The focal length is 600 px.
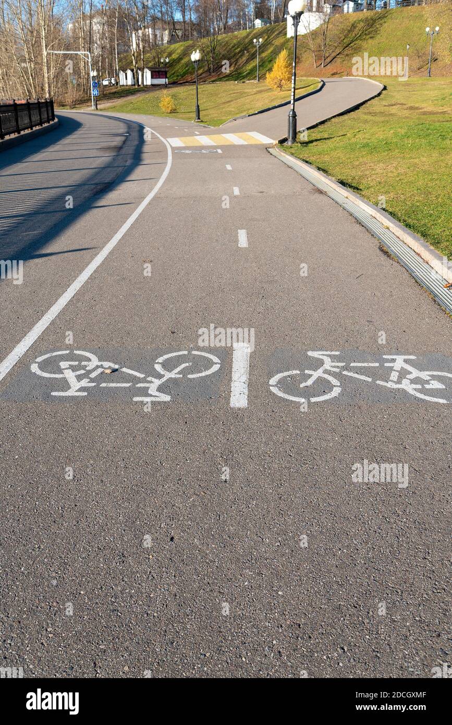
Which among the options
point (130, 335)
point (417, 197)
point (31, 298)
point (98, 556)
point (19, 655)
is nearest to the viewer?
point (19, 655)

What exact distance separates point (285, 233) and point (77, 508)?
322 inches

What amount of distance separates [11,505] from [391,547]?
7.63 ft

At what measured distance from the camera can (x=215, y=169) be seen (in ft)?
64.5

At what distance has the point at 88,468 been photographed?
163 inches

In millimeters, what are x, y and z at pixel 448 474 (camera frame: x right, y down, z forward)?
(1497, 755, 4012)

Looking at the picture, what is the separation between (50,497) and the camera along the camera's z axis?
151 inches

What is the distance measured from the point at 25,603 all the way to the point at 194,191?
13.9 metres

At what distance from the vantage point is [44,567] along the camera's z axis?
326 cm

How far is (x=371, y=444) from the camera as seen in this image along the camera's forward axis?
4363 mm

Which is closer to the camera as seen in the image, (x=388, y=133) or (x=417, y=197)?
(x=417, y=197)

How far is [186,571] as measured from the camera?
3.22 meters

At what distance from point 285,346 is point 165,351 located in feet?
4.03

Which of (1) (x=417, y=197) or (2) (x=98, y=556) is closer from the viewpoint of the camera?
(2) (x=98, y=556)

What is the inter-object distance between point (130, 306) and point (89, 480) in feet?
11.8

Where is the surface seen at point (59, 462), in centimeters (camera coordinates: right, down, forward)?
(-117, 71, 420)

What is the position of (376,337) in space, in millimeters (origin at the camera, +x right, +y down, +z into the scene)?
(1593, -268, 6328)

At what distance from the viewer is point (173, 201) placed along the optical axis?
14.3m

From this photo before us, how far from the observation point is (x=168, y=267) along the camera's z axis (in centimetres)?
890

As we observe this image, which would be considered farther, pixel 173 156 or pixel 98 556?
pixel 173 156

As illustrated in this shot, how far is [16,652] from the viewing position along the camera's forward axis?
2740 mm

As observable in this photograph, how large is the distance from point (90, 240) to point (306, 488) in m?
7.88

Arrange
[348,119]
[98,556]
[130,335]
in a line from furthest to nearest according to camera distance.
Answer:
1. [348,119]
2. [130,335]
3. [98,556]
